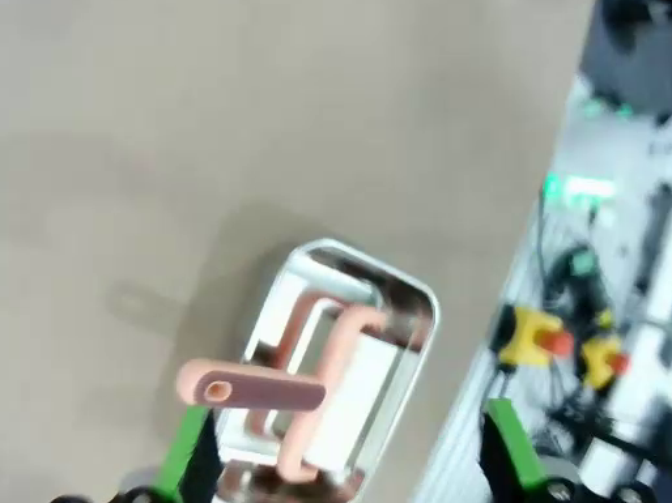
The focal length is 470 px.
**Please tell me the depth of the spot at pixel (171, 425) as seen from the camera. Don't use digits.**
two hundred ninety-nine millimetres

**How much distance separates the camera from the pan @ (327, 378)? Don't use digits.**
two hundred ninety-eight millimetres

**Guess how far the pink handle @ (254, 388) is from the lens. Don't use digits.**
two hundred forty-one millimetres

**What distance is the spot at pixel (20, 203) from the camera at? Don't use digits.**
two hundred forty millimetres

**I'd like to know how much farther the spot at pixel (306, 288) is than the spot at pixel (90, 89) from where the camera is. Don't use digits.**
eighty-one millimetres

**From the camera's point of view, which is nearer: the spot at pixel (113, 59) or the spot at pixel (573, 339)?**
the spot at pixel (113, 59)

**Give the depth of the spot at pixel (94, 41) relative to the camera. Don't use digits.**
two hundred forty-eight millimetres

